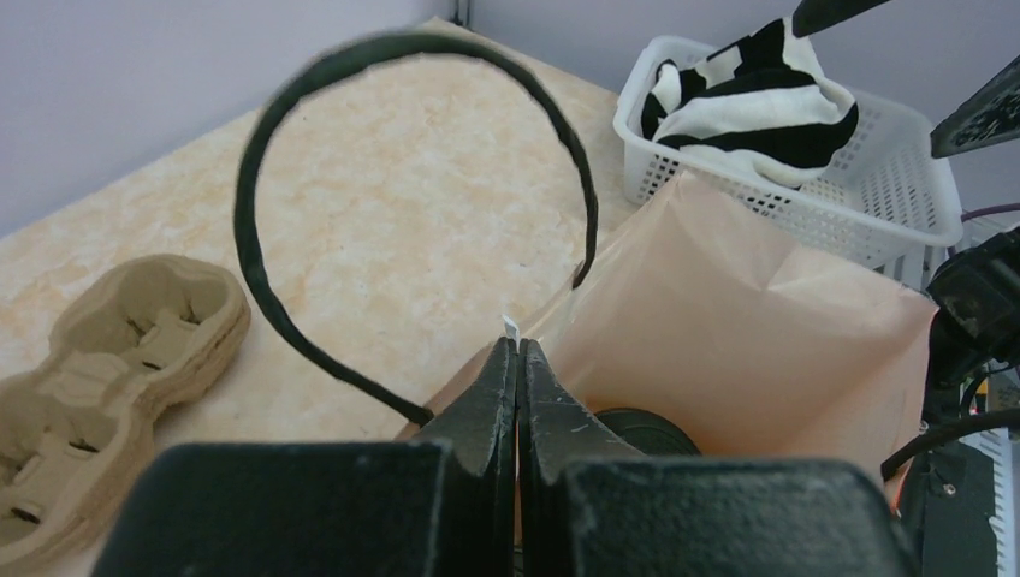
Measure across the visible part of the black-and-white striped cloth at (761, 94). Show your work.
True size: about 23.7 cm
Opposite edges: (667, 60), (854, 129)
Apparent size = sqrt((854 - 667)^2 + (129 - 60)^2) = 199 px
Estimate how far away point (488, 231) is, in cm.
55.8
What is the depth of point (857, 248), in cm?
52.7
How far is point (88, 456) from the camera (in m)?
0.336
